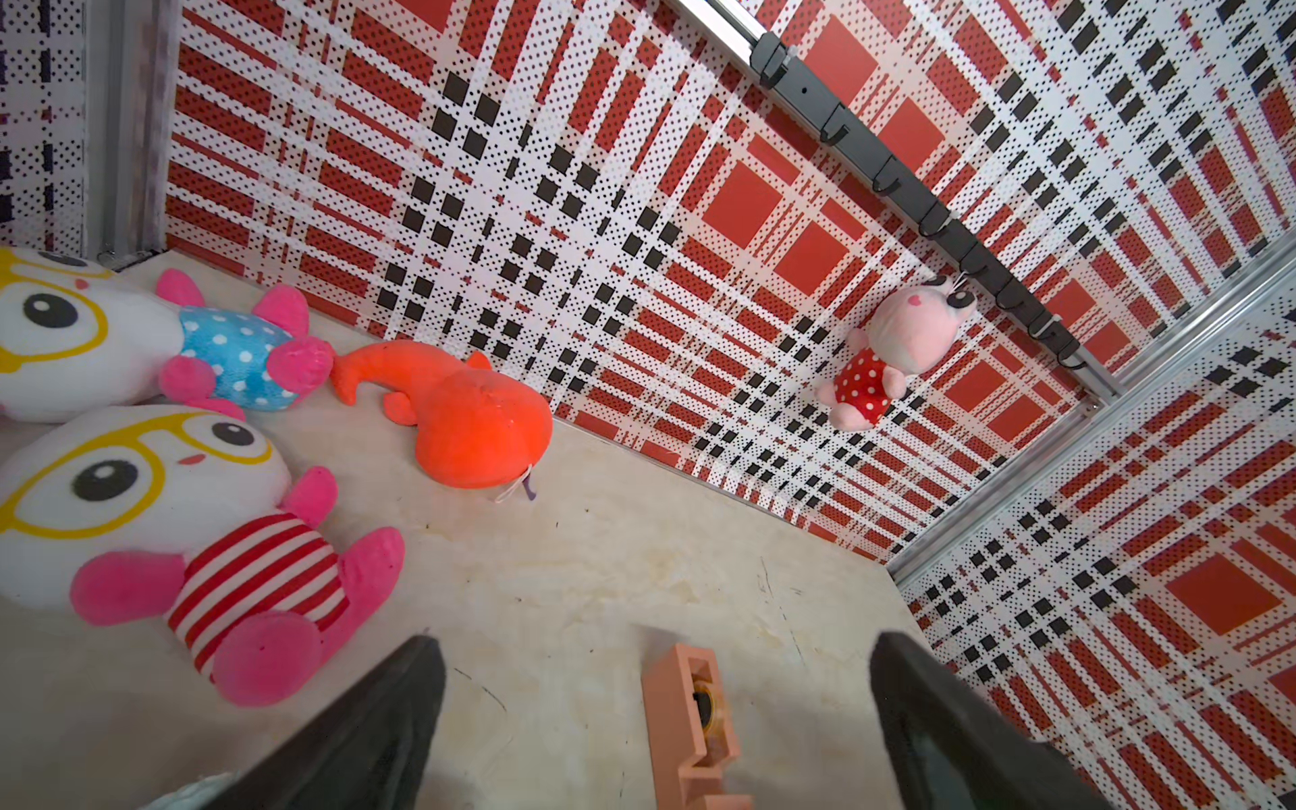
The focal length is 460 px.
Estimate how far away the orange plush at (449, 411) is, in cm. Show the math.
Actual span ≈ 20.1 cm
Edge pixels: (359, 349), (531, 468)
Apparent span = √((531 − 359)² + (468 − 349)²) = 209 px
Distance from the camera = focal length × actual span ÷ apparent span = 460 × 20.1 ÷ 209 = 44.2 cm
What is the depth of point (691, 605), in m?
0.510
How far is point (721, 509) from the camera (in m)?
0.694
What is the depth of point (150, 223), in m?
0.459
